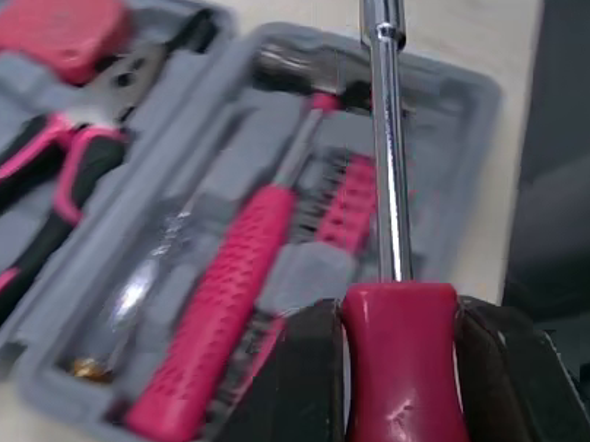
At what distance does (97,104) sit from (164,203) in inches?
2.49

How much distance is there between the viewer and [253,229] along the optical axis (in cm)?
21.0

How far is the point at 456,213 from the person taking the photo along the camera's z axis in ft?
0.716

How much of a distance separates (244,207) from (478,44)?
0.154 metres

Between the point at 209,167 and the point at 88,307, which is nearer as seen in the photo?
the point at 88,307

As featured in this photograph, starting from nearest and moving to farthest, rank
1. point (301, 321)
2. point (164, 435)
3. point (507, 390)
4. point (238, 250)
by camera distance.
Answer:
1. point (507, 390)
2. point (301, 321)
3. point (164, 435)
4. point (238, 250)

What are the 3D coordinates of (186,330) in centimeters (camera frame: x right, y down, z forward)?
(-3.5, 3.6, 19.1)

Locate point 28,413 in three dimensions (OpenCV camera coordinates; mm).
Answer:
(-85, 62, 188)

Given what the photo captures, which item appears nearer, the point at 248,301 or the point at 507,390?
the point at 507,390

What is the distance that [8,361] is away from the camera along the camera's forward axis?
19.6 centimetres

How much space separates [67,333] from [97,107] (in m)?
0.104

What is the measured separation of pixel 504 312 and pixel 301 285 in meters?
0.121

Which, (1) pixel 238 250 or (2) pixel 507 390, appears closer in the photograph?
(2) pixel 507 390

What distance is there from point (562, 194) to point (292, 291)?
0.264 m

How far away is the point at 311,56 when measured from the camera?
0.265m

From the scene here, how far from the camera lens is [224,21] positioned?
0.927ft

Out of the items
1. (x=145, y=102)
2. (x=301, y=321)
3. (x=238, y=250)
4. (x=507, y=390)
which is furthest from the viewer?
(x=145, y=102)

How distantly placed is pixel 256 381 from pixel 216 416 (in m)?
0.112

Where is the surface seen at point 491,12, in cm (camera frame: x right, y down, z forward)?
(10.4, -11.1, 30.4)

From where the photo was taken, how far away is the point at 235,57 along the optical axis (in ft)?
0.869

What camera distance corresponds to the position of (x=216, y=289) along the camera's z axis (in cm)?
19.8

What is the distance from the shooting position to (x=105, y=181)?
0.230 meters

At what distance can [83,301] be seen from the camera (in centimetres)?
19.8
